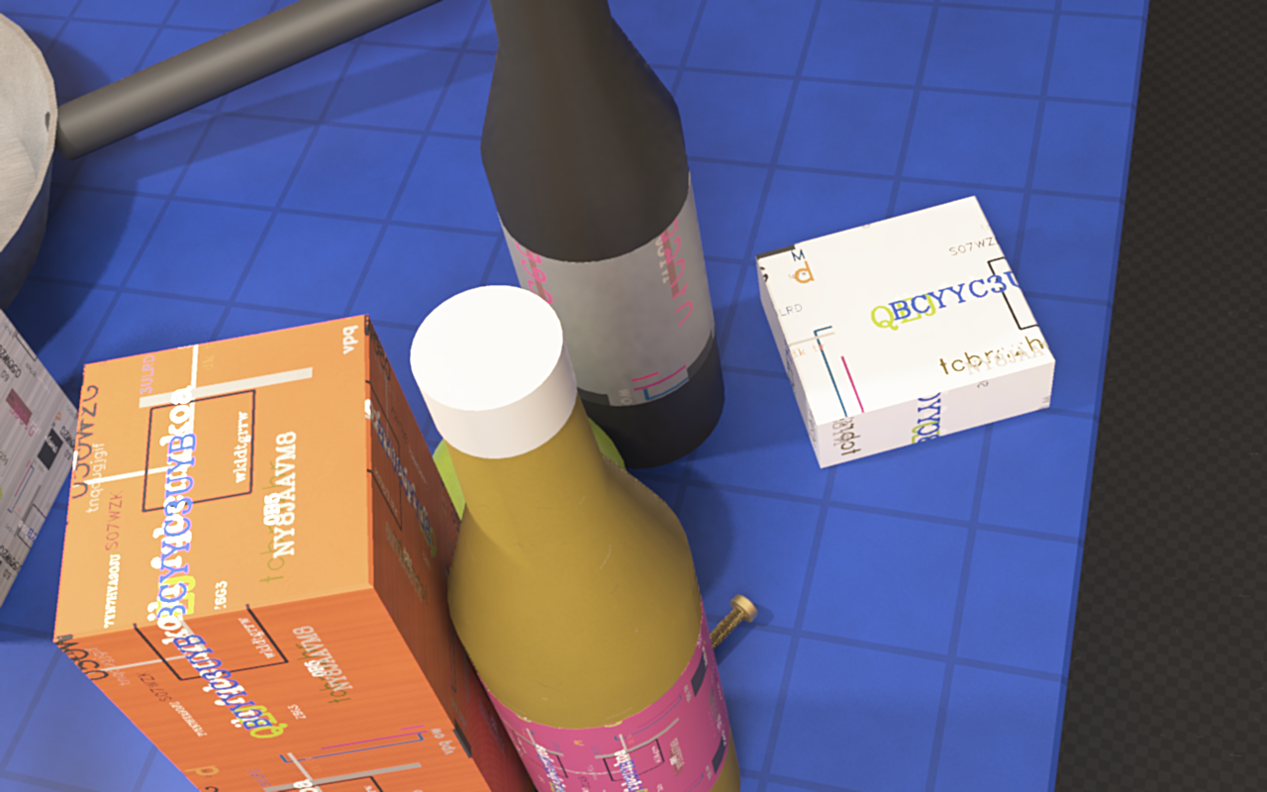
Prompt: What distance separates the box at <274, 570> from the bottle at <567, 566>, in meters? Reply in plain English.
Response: The distance is about 0.063 m.

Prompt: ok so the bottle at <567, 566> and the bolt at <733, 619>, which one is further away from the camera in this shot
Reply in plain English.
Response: Looks like the bolt.

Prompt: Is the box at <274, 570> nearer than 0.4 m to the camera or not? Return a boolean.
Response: true

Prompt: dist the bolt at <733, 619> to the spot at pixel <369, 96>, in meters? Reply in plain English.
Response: About 0.306 m, straight-line.

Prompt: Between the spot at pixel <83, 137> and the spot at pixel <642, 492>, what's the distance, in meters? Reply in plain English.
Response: Looks like 0.378 m.

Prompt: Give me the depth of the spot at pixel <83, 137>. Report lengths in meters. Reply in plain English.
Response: Maybe 0.648 m.

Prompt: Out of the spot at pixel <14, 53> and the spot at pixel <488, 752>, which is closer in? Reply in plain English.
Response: The spot at pixel <488, 752> is closer.

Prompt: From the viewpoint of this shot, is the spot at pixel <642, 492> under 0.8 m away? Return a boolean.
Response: true

